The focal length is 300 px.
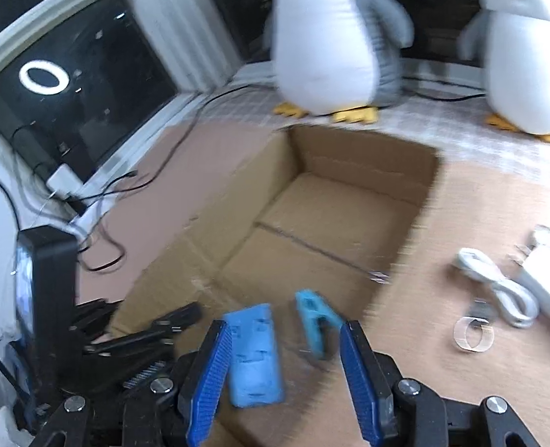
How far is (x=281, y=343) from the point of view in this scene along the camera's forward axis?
216mm

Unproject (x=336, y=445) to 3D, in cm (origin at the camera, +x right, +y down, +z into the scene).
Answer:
(4.0, 14.6, 15.8)

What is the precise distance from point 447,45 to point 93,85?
24.68 inches

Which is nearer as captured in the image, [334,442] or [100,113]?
[334,442]

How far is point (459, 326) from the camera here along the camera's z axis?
0.583ft

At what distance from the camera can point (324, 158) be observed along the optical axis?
0.301 meters

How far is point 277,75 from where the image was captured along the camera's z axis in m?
0.402

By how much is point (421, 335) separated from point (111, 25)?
71.0cm

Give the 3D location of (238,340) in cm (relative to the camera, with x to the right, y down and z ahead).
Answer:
(-2.8, 8.9, 21.8)

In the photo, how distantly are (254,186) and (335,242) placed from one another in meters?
0.096

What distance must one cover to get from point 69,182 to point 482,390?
602mm

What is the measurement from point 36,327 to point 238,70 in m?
0.641

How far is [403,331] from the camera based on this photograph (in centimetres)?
19.3

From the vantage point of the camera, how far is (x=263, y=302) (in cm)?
24.5

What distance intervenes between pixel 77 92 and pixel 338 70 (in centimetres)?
47.5

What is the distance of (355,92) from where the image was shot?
348 millimetres

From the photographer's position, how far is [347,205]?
0.277 m

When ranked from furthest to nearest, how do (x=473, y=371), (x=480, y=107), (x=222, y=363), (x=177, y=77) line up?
1. (x=177, y=77)
2. (x=480, y=107)
3. (x=473, y=371)
4. (x=222, y=363)

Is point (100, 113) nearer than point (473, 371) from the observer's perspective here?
No

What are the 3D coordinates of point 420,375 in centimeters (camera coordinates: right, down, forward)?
(9.8, 10.1, 16.8)

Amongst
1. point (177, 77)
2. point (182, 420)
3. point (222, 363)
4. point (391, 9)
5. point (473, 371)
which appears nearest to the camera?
point (182, 420)

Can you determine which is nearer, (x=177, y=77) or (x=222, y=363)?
(x=222, y=363)

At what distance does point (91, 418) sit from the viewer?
0.058 m
